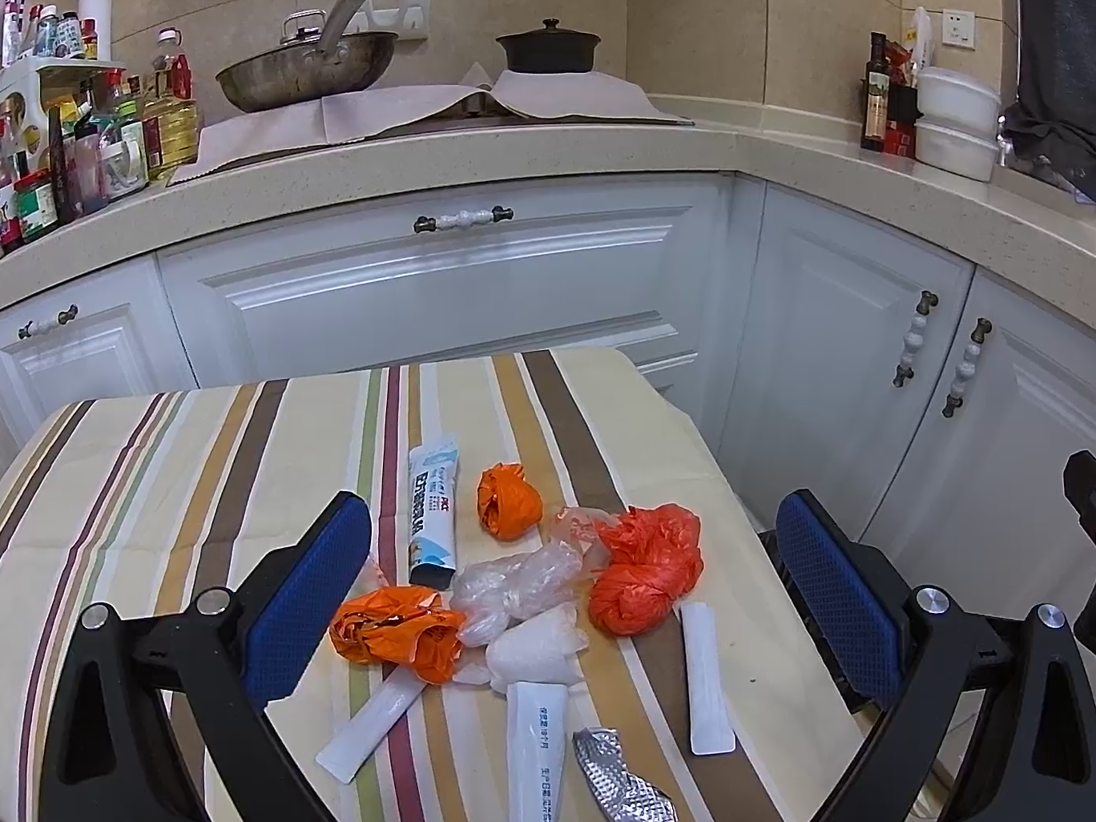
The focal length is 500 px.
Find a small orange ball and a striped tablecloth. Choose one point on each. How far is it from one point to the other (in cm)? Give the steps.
Small orange ball: pixel (508, 501), depth ≈ 28.9 cm
Striped tablecloth: pixel (174, 483), depth ≈ 31.7 cm
Offset in the image plane ≈ 31.3 cm
Depth offset = 31.7 - 28.9 = 2.8 cm
Distance = √(offset in the image plane² + depth offset²) = √(31.3² + 2.8²) = 31.4 cm
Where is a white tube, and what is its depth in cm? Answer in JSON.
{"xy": [432, 507], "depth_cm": 29.5}
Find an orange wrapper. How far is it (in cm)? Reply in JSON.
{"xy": [398, 631], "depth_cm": 19.0}
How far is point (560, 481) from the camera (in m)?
0.35
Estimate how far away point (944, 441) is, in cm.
45.1
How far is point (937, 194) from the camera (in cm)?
37.9
